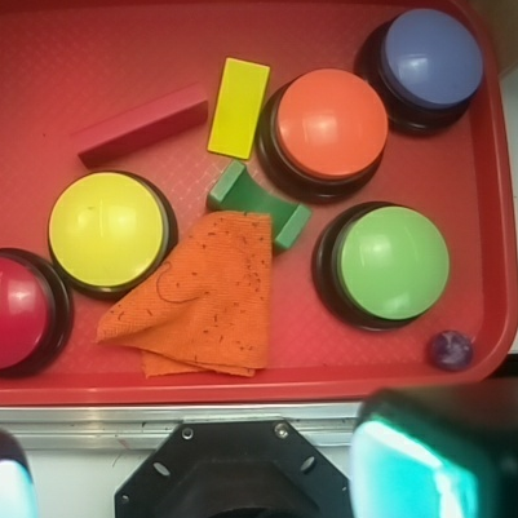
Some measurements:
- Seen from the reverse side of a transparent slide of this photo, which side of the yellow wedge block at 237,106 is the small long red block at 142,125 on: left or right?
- right
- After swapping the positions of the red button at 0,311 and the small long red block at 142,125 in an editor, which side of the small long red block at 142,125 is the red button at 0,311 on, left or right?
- right
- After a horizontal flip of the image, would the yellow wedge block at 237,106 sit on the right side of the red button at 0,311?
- no
